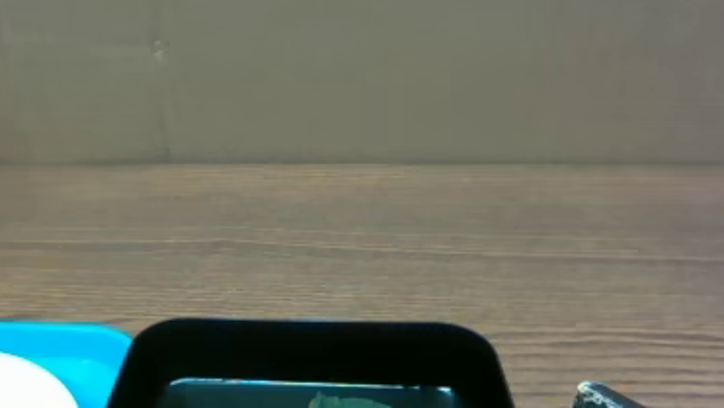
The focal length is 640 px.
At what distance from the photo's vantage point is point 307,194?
571 mm

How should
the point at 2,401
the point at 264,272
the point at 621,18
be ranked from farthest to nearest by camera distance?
the point at 621,18, the point at 264,272, the point at 2,401

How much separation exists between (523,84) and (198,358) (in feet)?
1.296

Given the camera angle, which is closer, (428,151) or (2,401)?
(2,401)

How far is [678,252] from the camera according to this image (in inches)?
19.55

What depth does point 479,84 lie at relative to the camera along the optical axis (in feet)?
1.953

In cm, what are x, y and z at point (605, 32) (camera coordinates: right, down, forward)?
(20.6, -14.8, 57.8)

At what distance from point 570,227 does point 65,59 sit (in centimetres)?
47.1

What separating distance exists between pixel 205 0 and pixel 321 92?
0.134 m

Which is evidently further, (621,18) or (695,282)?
(621,18)

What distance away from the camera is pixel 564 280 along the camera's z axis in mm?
460

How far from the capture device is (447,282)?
0.454m

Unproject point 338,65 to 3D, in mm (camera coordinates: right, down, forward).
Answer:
(-23, -127, 581)

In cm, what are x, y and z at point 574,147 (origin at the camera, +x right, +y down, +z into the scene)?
(19.5, -5.4, 63.0)

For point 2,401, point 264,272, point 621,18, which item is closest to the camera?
point 2,401

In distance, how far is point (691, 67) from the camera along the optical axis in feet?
1.955

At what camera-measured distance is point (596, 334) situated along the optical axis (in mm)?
409

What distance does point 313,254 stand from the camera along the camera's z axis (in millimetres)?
480

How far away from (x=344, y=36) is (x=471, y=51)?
11.3 centimetres

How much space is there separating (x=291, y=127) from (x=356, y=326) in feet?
1.015

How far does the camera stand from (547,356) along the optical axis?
39.0 centimetres

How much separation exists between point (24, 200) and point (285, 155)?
252mm

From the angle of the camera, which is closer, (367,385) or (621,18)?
(367,385)
